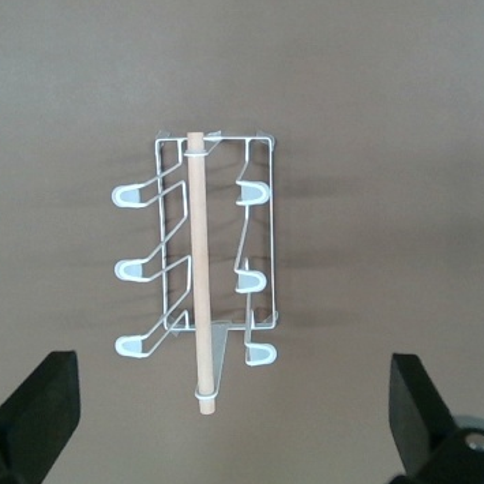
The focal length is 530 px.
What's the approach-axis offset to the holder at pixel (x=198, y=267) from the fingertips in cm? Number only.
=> 28.1
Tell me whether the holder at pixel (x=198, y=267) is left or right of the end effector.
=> left
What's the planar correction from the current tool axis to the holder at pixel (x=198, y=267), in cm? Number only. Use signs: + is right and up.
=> -4.9, -3.2
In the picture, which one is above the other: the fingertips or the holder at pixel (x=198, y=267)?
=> the holder at pixel (x=198, y=267)
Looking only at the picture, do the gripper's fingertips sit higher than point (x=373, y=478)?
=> yes
